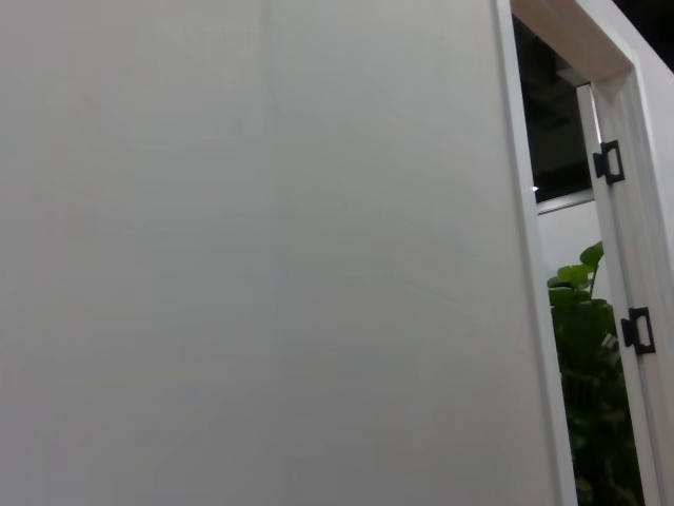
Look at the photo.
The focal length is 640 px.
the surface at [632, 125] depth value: 1.866 m
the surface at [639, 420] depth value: 1.807 m
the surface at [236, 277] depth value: 0.609 m
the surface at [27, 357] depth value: 0.455 m
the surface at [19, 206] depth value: 0.466 m
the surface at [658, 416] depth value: 1.765 m
